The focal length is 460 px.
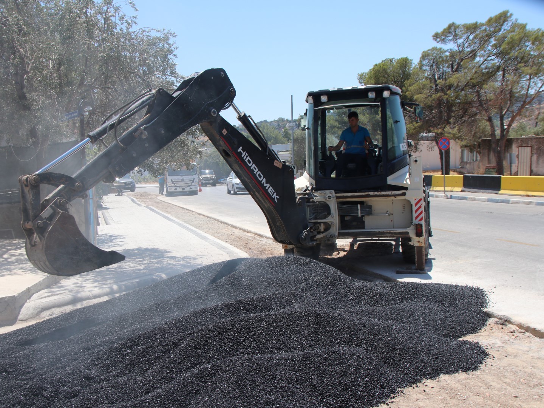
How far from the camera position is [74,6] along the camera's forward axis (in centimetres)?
875

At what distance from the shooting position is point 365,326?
434 centimetres

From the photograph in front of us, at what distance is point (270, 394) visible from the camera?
3.37m

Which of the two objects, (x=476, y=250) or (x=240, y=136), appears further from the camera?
(x=476, y=250)

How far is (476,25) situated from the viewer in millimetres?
29243

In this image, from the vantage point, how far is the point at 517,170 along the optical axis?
28333 millimetres

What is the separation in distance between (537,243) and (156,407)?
888cm

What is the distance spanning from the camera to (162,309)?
5289mm

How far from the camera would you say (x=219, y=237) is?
506 inches

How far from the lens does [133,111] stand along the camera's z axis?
196 inches

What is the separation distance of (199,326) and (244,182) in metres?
2.29

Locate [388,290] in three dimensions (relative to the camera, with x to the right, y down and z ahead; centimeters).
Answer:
(140, 105, 559)

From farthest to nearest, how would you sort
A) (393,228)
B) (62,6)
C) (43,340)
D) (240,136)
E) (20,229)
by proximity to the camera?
(20,229), (62,6), (393,228), (240,136), (43,340)

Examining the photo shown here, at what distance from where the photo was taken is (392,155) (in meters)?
7.73

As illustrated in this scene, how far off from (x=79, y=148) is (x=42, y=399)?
91.1 inches

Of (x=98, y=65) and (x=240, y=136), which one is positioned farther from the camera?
(x=98, y=65)

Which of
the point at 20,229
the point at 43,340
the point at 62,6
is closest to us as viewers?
the point at 43,340

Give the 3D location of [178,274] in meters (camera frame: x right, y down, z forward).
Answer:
(-1.38, 1.05, 6.88)

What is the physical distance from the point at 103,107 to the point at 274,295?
671 centimetres

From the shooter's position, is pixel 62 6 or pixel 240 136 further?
pixel 62 6

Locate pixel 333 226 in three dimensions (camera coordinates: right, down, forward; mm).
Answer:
(964, 345, 7234)

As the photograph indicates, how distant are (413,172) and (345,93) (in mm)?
1701

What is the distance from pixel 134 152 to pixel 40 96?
529 cm
